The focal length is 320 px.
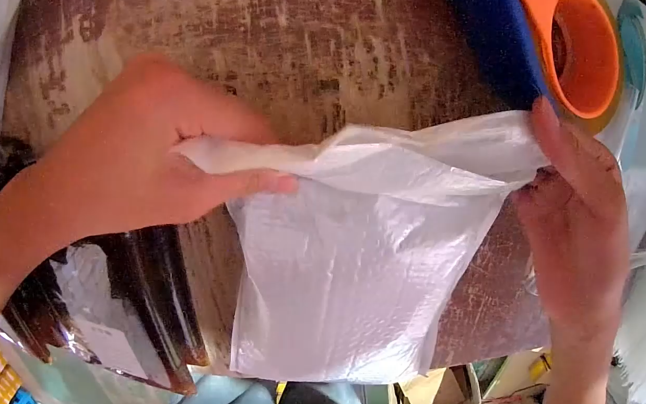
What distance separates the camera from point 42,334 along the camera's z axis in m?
0.188

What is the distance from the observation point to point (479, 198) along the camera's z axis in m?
0.184

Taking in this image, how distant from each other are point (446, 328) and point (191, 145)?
0.264 metres

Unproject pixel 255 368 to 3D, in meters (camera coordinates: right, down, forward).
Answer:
(-0.055, 0.145, 0.248)

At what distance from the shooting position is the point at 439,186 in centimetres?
18.0

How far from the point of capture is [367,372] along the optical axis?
223mm

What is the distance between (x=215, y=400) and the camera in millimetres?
411

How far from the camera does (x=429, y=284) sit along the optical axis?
0.181 metres

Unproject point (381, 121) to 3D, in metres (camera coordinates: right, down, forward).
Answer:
(0.038, -0.050, 0.197)

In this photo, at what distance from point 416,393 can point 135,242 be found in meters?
1.429

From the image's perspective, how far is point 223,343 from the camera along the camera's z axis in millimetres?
262

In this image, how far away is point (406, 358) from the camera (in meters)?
0.221

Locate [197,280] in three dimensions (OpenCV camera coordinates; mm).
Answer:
(-96, 61, 232)

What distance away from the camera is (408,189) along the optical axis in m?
0.178
